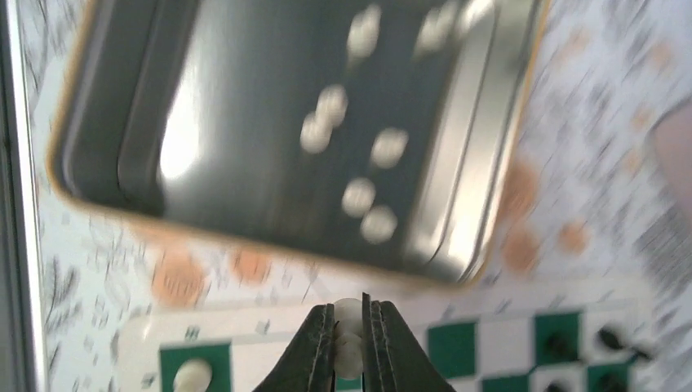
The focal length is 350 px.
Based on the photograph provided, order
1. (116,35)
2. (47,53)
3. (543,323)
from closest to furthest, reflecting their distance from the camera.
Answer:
1. (116,35)
2. (47,53)
3. (543,323)

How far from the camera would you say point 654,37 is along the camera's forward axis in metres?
0.231

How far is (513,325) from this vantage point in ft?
0.718

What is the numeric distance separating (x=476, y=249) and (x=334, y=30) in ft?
0.454

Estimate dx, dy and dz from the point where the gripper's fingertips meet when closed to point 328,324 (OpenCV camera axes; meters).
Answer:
(-0.006, -0.005, -0.016)

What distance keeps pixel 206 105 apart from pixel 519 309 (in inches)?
8.70

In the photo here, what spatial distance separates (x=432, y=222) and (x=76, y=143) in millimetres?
174

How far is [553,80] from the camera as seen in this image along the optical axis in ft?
0.723

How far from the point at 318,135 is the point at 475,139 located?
8.9 cm

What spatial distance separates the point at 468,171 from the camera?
0.652ft

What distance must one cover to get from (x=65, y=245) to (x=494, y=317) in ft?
0.802

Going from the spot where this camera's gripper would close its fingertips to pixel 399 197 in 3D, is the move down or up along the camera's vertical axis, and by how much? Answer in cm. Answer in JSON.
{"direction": "up", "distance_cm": 3.5}

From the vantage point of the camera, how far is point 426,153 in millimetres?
204

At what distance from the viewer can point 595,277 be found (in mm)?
228

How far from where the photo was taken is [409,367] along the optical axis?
0.061 m

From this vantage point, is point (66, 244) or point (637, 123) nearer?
point (66, 244)

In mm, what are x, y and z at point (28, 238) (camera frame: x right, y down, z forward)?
(-162, 20, 176)

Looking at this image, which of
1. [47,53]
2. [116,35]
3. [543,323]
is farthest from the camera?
[543,323]

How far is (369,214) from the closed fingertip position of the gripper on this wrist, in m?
0.107

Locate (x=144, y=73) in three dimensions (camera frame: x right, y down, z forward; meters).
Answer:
(-0.104, -0.064, 0.178)

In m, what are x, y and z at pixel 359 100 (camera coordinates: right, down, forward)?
(0.007, -0.056, 0.197)

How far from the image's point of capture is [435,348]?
0.210 m

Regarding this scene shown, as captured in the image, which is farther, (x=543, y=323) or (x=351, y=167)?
(x=543, y=323)

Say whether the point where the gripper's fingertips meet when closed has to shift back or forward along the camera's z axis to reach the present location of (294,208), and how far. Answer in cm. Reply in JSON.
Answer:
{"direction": "forward", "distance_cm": 9.8}

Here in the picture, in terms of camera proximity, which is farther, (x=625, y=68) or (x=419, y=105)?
(x=625, y=68)

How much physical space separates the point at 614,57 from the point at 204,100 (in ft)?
0.845

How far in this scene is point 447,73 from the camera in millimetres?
205
